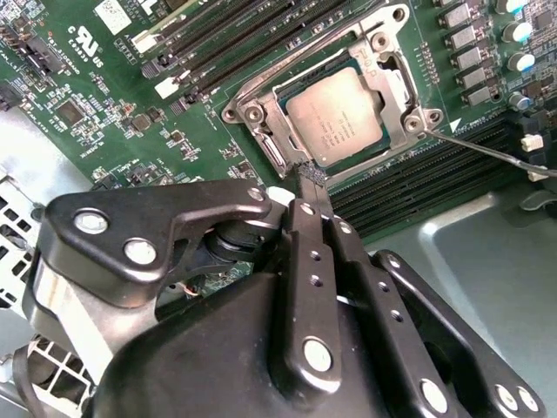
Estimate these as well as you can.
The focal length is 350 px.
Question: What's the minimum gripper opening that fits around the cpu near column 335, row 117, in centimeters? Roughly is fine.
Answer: Probably around 4 cm.

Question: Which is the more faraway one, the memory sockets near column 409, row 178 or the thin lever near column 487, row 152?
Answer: The farther one is the memory sockets.

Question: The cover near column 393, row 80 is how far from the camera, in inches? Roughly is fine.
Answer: Looks like 6 in.

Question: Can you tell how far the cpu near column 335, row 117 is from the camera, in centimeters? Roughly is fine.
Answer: It's about 18 cm away.

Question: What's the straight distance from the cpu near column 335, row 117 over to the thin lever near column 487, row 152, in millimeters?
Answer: Just about 72 mm.

